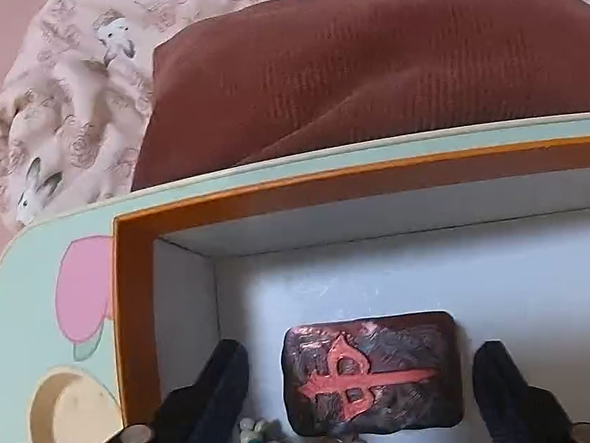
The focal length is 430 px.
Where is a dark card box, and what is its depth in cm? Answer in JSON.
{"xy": [334, 365], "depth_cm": 13.0}
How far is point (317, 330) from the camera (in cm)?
13.4
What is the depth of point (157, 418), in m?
0.08
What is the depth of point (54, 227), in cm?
19.0
